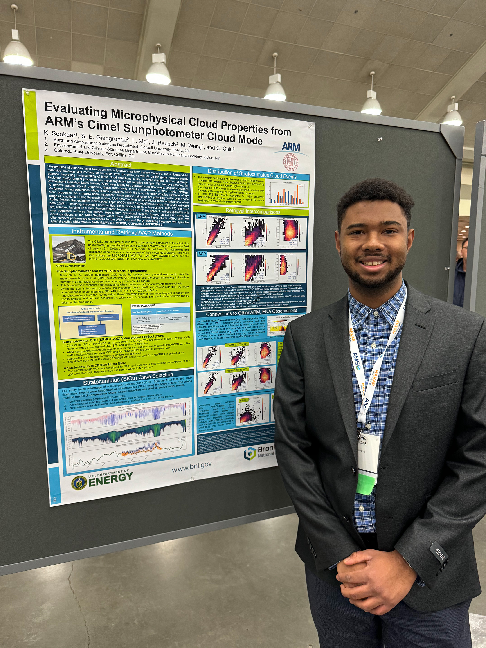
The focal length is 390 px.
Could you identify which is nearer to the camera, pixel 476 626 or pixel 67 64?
pixel 476 626

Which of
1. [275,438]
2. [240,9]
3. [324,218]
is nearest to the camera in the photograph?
[275,438]

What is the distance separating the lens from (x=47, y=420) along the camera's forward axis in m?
1.28

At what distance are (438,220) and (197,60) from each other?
6080 millimetres

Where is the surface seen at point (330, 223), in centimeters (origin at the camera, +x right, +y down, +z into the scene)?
(35, -40, 154)

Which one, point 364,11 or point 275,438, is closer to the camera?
point 275,438

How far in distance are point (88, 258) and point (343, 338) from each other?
86cm

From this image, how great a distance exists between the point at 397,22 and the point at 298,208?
648 cm

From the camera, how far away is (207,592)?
215 centimetres

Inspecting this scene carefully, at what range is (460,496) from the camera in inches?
42.0

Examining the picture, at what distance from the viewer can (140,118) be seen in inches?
50.4

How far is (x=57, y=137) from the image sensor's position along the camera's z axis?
1202mm

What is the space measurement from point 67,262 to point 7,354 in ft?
1.13

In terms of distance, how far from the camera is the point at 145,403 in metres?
1.39

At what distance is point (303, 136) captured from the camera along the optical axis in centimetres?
147

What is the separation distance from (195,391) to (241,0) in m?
5.96

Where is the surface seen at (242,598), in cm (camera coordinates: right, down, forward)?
(0, 149, 212)

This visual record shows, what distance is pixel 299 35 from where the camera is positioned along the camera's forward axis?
19.4ft

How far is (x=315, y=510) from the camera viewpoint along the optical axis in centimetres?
118

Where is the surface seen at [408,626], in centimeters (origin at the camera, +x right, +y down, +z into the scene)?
(48, 88, 113)

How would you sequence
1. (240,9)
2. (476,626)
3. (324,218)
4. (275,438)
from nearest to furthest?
1. (275,438)
2. (324,218)
3. (476,626)
4. (240,9)

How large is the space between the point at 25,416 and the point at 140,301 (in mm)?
522

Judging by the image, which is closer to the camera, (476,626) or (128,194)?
(128,194)
